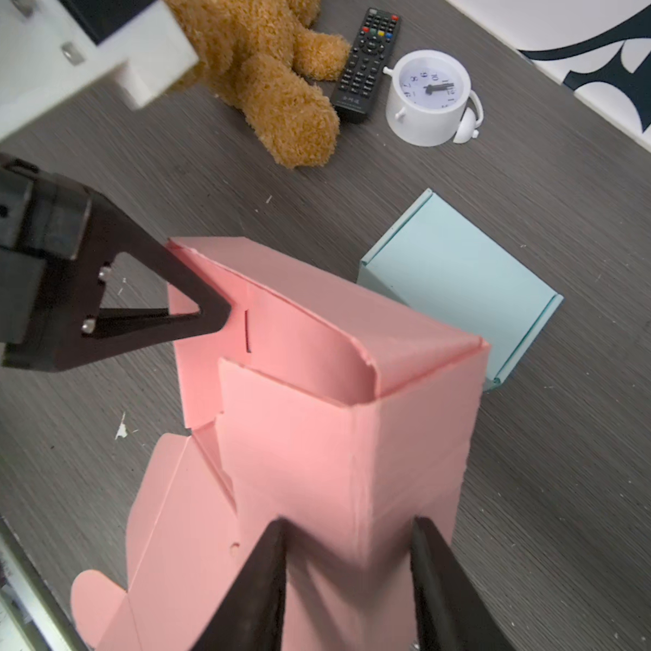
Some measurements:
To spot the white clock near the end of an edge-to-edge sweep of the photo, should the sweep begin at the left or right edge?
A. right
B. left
B.
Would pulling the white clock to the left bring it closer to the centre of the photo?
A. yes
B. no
A.
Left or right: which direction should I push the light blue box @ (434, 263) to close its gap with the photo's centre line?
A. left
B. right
A.
